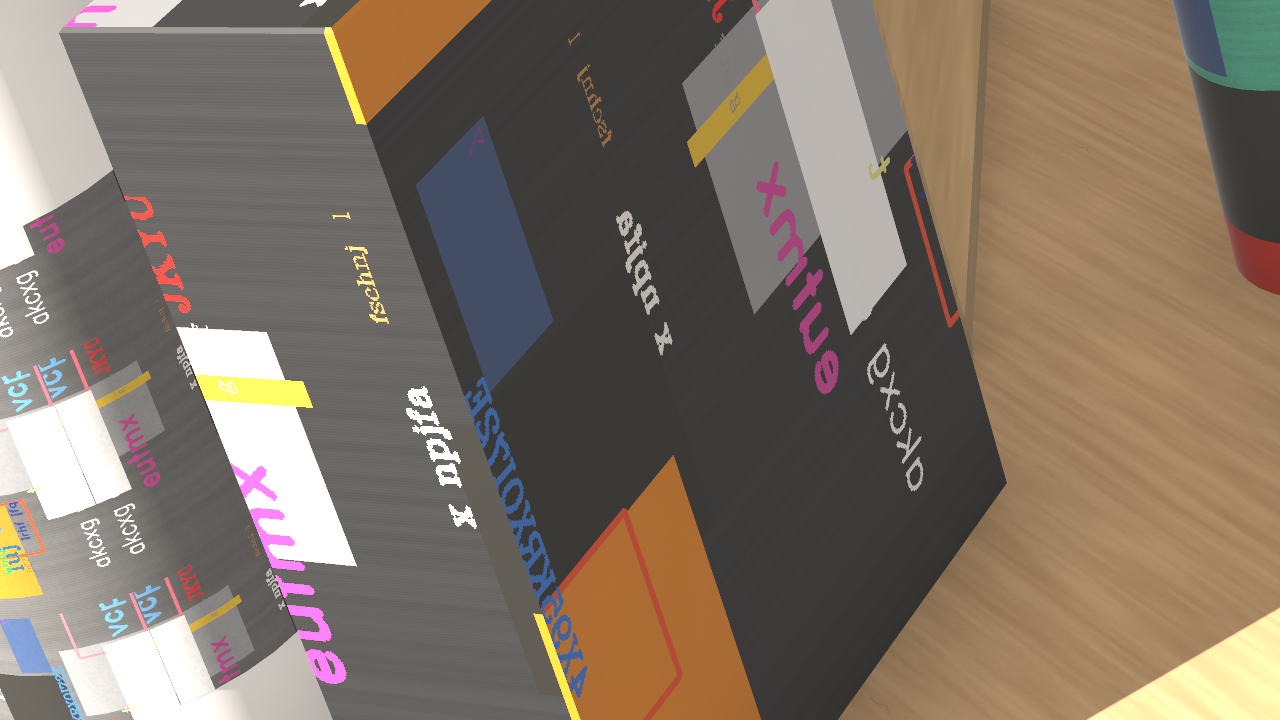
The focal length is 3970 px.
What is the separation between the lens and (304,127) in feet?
2.269

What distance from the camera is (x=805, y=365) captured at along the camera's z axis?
0.810 meters

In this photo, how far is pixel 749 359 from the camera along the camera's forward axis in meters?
0.792

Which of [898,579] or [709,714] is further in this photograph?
[898,579]

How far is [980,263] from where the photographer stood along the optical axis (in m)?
0.973

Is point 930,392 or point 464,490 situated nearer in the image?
point 464,490

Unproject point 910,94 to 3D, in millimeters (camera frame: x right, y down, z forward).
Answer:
(71, -70, 1042)

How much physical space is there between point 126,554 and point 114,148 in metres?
0.121

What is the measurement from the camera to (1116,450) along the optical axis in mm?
886

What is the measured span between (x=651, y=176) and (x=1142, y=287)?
21.8 centimetres

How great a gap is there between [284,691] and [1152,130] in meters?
0.292

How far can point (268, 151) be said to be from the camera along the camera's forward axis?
2.295 ft

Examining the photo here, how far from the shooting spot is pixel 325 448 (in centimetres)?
73.9

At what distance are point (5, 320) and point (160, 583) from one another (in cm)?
6.9

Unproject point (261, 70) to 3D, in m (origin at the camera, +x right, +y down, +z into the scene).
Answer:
(-0.066, -0.050, 0.689)

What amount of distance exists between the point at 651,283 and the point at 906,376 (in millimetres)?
102

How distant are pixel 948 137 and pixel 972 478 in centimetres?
16.6

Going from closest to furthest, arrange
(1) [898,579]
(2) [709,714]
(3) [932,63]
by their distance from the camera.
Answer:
(2) [709,714]
(1) [898,579]
(3) [932,63]

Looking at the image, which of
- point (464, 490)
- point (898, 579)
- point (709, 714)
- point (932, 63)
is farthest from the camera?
point (932, 63)

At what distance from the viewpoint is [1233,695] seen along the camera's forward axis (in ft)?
2.621

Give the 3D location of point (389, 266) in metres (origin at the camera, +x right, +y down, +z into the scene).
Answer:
(-0.044, -0.017, 0.701)

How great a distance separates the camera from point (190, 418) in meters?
0.810
